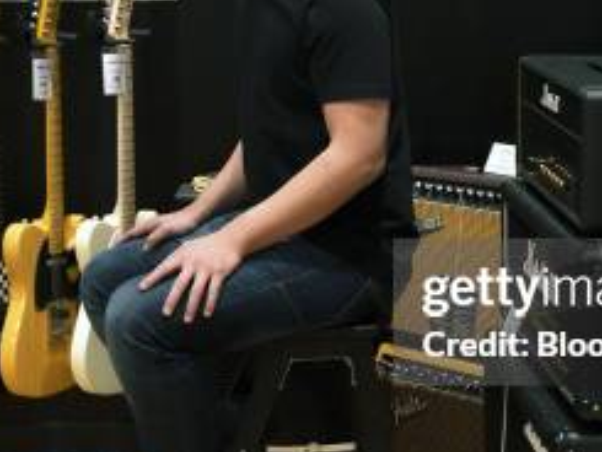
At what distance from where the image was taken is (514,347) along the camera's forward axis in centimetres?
301

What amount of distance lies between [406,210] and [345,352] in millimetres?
260

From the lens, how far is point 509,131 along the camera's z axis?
414cm

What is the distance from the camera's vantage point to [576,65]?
2.89m

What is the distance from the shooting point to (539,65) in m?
2.92

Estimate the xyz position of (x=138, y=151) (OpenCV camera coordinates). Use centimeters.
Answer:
(-38, -18, 419)

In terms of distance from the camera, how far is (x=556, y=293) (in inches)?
108

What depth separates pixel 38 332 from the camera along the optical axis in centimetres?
394

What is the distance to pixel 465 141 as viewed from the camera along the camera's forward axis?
4.13m

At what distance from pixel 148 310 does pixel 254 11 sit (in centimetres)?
53

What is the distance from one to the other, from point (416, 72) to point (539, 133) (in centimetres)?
122

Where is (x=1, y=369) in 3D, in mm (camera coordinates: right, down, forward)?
(-667, 320, 3945)

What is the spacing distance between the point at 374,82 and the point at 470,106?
137cm

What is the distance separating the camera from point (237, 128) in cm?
413

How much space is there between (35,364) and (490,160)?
3.61ft

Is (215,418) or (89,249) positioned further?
(89,249)

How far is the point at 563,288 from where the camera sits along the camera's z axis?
106 inches

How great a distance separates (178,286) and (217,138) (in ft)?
4.52

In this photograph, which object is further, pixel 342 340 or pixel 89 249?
pixel 89 249

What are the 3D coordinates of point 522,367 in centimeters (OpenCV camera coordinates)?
(37, 23, 296)

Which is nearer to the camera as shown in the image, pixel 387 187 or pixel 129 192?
pixel 387 187
